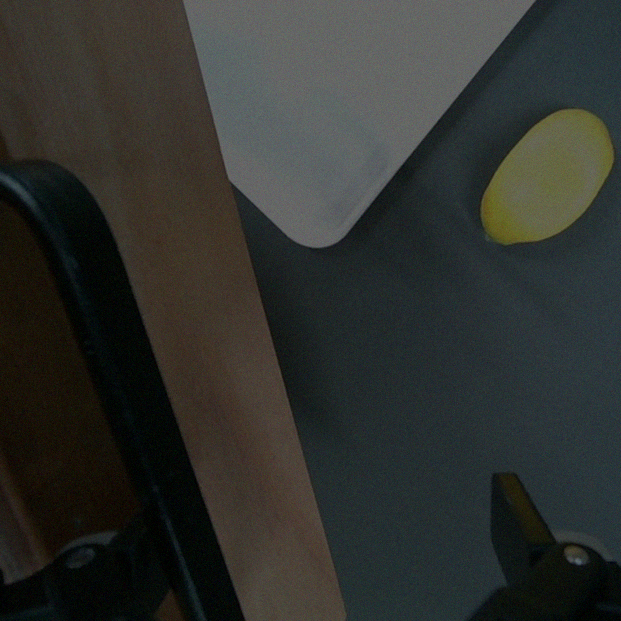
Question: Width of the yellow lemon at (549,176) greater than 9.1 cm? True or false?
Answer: false

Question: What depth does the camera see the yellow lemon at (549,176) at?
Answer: about 27.2 cm

